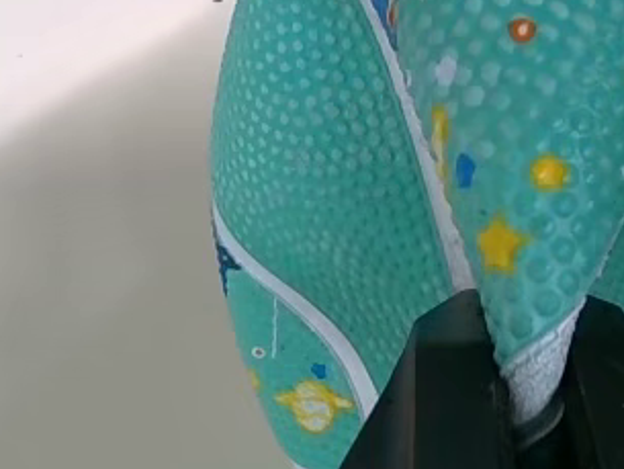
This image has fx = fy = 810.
Input: Estimate the camera's range to the surface at 395,11. (Unit: cm)
Output: Close to 8.3 cm.
Input: Of the surface at 596,340 and the surface at 277,396, which has the smaller depth?
Output: The surface at 596,340, I think.
Input: Looking from the camera, how much further away is the surface at 350,386 than the surface at 453,168 (cm)?
Output: by 5.1 cm
Input: Check whether the distance from the camera to the surface at 303,44 is below 20 cm. Write 1 for yes and 0 for no.
Output: 1
Input: How much distance separates the camera from the surface at 590,142 (cm)?
Output: Looks like 6.9 cm.
